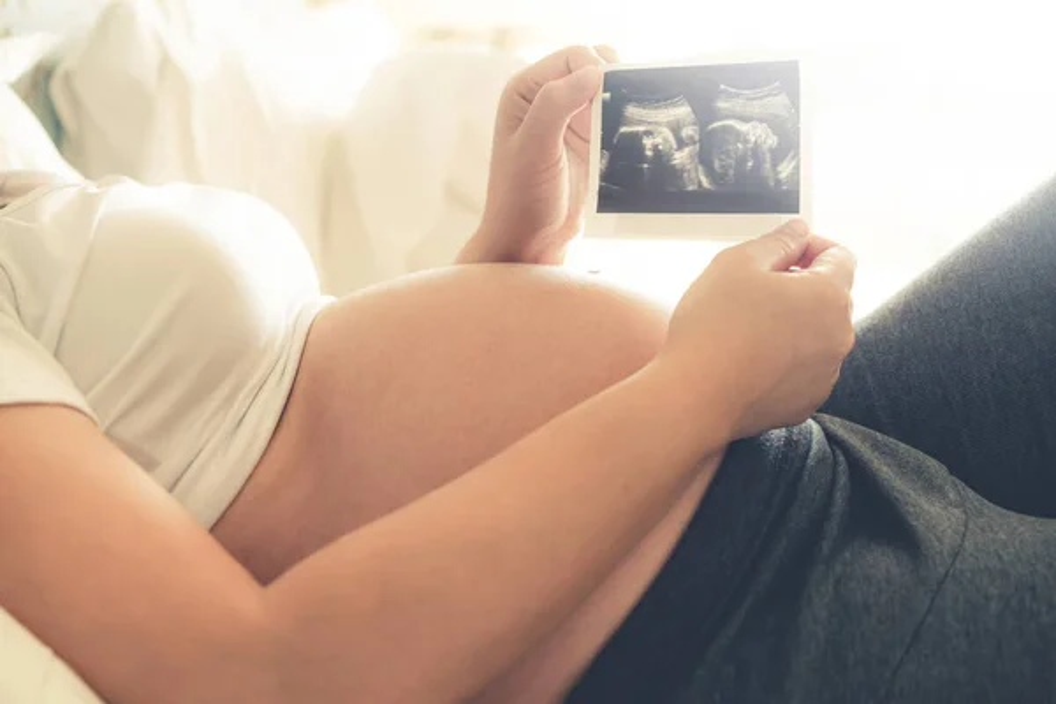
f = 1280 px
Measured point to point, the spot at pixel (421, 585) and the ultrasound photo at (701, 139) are 27.9 centimeters apart.
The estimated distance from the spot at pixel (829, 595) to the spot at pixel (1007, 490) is 14.0 centimeters.
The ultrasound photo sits 62.6 centimeters from the camera.
